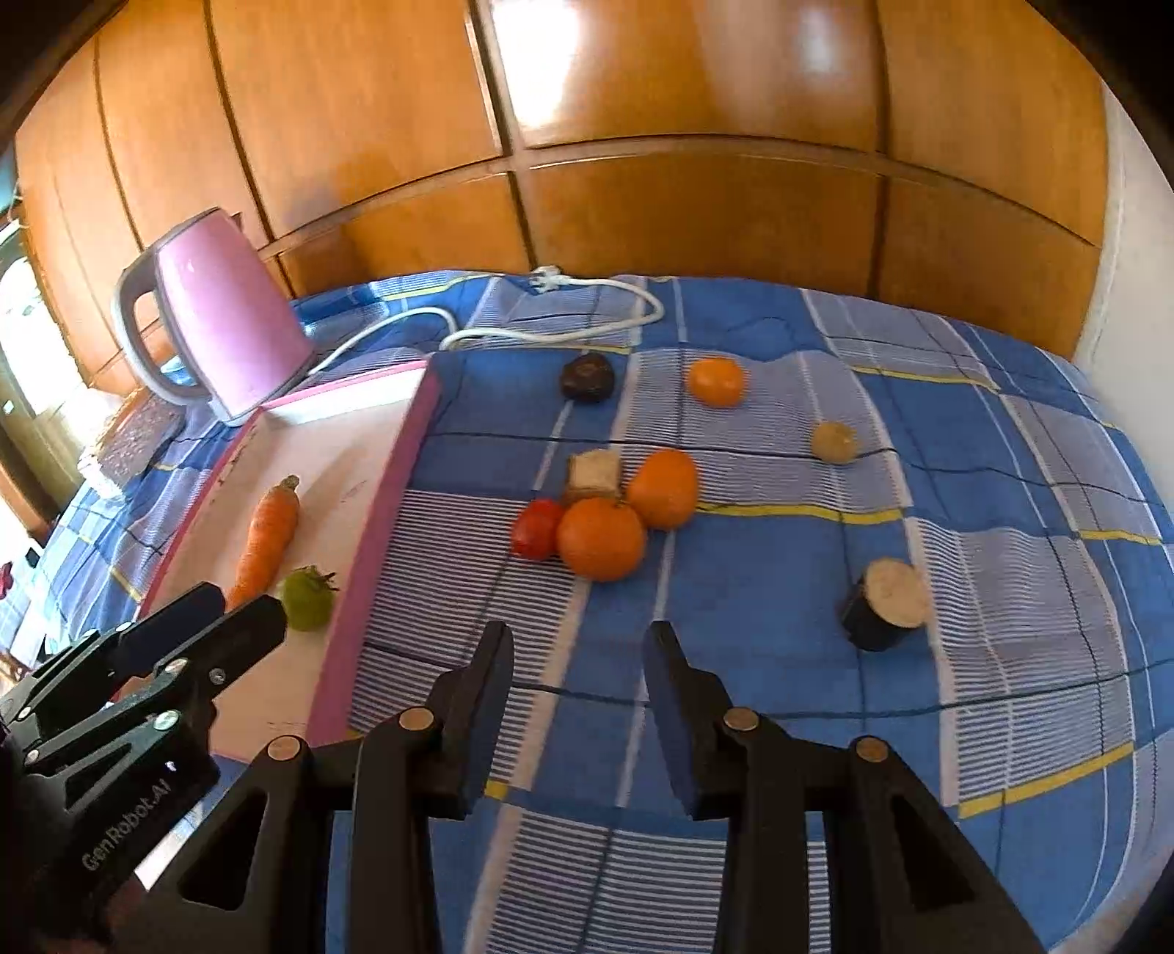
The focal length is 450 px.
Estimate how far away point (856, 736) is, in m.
0.13
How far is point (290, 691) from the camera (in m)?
0.18
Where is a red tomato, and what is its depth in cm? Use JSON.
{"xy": [536, 529], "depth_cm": 21.0}
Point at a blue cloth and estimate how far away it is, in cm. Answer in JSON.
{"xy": [953, 412], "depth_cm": 24.3}
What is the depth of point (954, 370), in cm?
27.2
